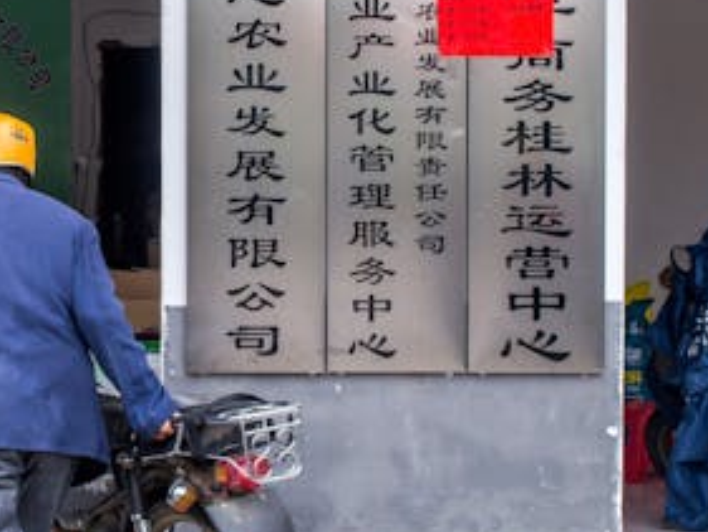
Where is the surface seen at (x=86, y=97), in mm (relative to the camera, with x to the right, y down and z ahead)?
(-1495, -945, 10817)

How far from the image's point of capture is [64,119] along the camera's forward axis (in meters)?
10.8

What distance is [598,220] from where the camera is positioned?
626cm

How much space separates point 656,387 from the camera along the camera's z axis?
7.86 metres

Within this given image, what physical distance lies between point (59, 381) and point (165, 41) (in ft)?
5.11

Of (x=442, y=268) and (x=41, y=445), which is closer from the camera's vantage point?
(x=41, y=445)

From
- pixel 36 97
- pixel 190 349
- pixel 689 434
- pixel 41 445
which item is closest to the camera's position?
pixel 41 445

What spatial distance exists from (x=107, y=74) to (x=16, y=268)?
230 inches

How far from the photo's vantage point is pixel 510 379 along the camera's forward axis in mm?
6289

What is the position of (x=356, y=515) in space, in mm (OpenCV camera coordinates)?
(6, 794, 6243)

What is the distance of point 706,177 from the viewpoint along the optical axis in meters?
9.76

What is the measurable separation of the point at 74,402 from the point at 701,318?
10.6ft

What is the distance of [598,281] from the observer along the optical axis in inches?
247

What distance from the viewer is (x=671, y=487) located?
7495 mm

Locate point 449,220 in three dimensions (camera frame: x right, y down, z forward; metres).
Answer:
(0.30, -0.14, 6.22)

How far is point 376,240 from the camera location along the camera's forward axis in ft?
20.4

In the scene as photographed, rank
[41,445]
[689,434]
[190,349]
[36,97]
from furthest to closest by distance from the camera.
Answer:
[36,97] > [689,434] > [190,349] > [41,445]

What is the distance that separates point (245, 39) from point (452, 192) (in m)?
0.82

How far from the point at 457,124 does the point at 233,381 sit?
3.56ft

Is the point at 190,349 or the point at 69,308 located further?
the point at 190,349

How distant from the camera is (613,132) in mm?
6279

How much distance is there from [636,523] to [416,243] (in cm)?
196

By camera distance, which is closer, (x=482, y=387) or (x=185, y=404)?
(x=185, y=404)
